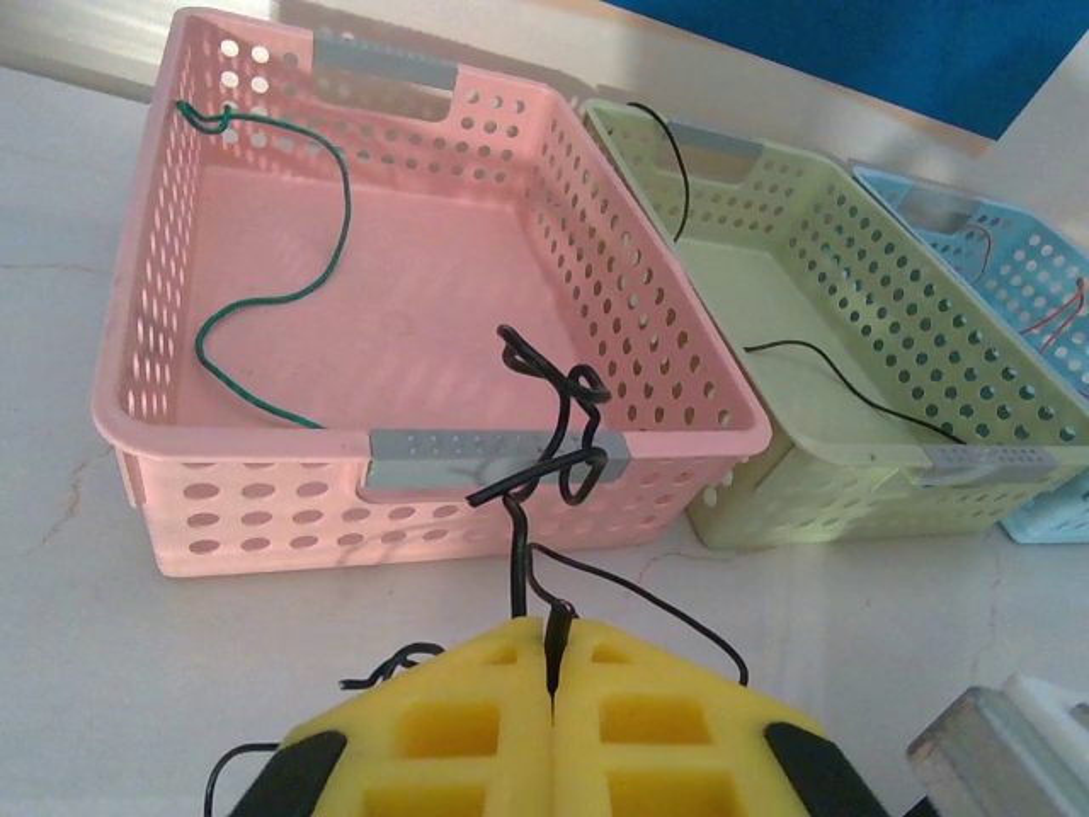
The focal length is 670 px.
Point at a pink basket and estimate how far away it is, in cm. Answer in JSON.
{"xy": [497, 220], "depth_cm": 43.8}
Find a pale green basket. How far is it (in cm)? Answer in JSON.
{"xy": [788, 251], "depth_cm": 52.0}
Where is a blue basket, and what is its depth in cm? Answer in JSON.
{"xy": [1023, 268], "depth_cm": 56.5}
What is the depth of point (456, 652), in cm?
8.1
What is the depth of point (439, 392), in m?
0.313
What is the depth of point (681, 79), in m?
0.468
